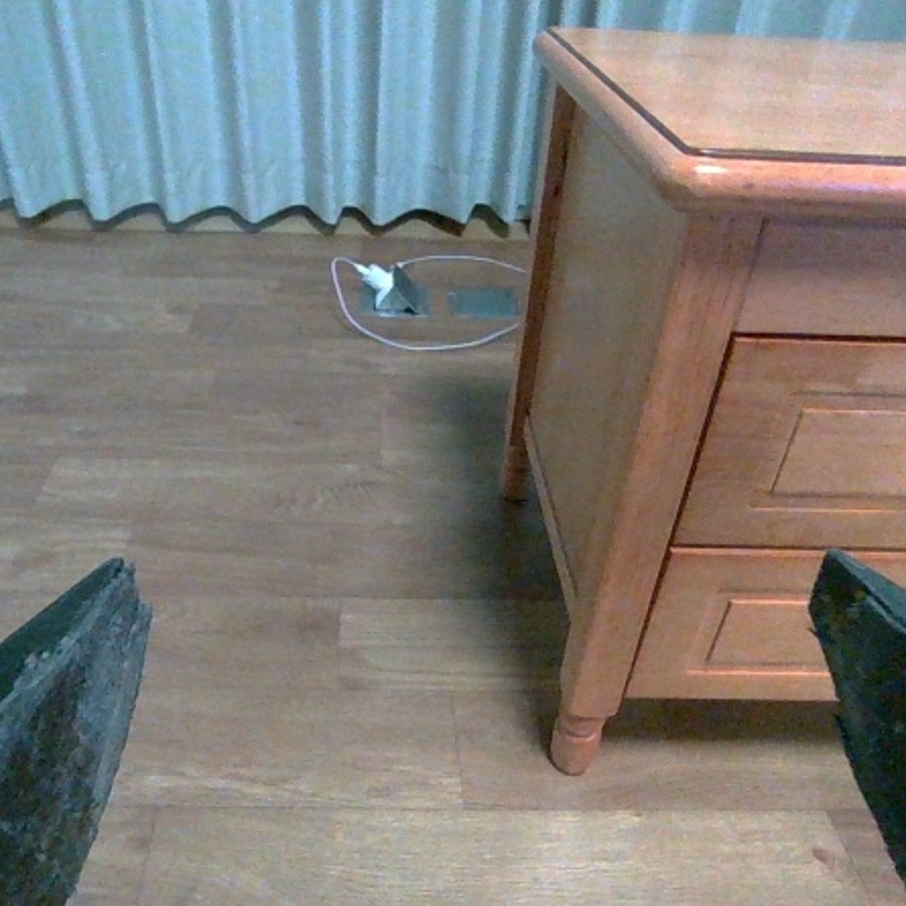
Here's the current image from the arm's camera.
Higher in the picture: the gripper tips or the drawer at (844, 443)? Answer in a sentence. In the picture, the drawer at (844, 443) appears higher than the gripper tips.
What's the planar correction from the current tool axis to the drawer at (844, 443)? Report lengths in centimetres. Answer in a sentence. Go 25.6 centimetres to the right and 17.5 centimetres down.
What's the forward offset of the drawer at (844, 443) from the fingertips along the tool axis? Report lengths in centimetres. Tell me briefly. Close to 32.4 centimetres.
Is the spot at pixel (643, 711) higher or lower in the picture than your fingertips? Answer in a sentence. The spot at pixel (643, 711) is lower in the picture.
